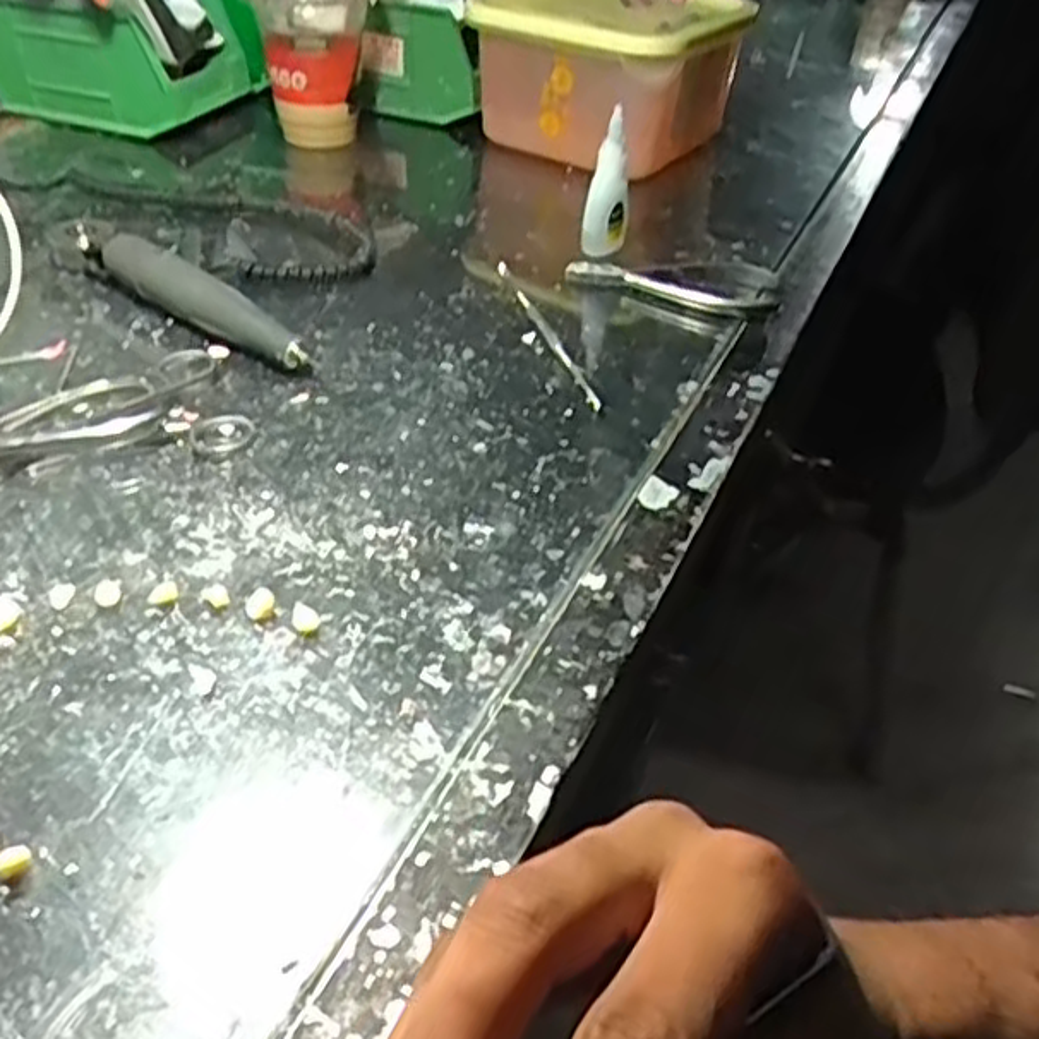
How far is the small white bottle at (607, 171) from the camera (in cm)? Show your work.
Edges: (615, 104), (600, 258)
Real size ≈ 9.7 cm
Apparent size = √((615 - 600)² + (258 - 104)²) = 155 px
Focal length ≈ 980 px
Depth = focal length · real size / apparent size = 980 · 9.7 / 155 = 61.3 cm
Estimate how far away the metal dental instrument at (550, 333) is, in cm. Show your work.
Edges: (498, 263), (601, 410)
Real size ≈ 10.0 cm
Apparent size = √((601 - 498)² + (410 - 263)²) = 179 px
Depth = focal length · real size / apparent size = 980 · 10.0 / 179 = 54.7 cm
